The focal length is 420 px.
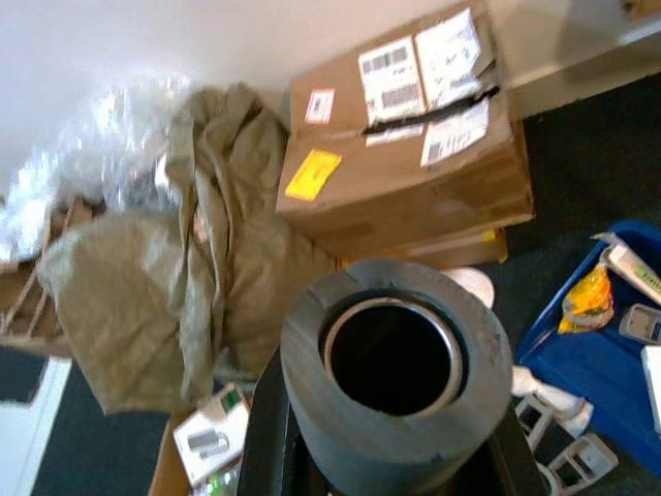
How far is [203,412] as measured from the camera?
0.785 metres

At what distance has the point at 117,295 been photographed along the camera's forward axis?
0.677 meters

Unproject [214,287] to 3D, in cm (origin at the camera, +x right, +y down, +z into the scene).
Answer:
(-18.4, 7.2, 65.9)

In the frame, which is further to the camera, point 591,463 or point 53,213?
point 53,213

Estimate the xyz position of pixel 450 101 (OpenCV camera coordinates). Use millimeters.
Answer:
(191, -224, 672)

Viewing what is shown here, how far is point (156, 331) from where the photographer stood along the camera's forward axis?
27.25 inches

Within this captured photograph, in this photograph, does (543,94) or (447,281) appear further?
(543,94)

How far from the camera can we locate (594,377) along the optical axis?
0.617 m

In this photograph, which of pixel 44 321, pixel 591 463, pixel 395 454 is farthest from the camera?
pixel 44 321

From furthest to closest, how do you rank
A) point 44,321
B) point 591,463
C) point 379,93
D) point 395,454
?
point 44,321, point 379,93, point 591,463, point 395,454

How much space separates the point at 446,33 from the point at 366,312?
2.364ft

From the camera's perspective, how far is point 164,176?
2.258ft

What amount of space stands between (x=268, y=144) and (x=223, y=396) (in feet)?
1.554

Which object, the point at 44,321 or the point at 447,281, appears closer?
the point at 447,281

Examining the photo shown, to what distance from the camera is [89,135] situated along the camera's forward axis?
884 mm

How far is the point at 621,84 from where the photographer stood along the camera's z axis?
77.2 centimetres

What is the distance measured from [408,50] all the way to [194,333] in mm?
580

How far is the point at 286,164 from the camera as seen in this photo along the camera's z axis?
73.1cm

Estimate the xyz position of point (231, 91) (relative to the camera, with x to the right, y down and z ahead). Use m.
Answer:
(-0.188, -0.283, 0.791)

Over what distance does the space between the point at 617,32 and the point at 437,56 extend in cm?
29.8

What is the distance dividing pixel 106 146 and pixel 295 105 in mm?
387

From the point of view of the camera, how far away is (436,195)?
618 mm

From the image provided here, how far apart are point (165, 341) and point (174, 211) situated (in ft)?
0.729
